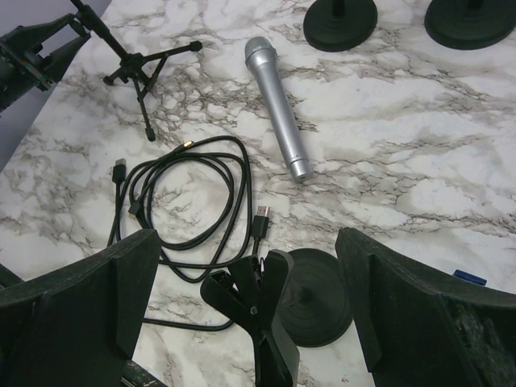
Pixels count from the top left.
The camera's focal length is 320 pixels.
Prompt: Should the hand be moved left or right to match up with the clip stand located at <335, 24>?
Response: right

Prompt: In the left-right direction, how far is the microphone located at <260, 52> from the fingers? (in cm) Roughly is fine. Digits only. Count right as positive.
Response: 1

Prompt: Tell me how much farther the gripper must advance to line up with the microphone. (in cm) Roughly is fine. Digits only.
Response: 37

Prompt: Tell me which way, left or right, the TCP should go for the round-based stand located at <314, 312>.
Response: right

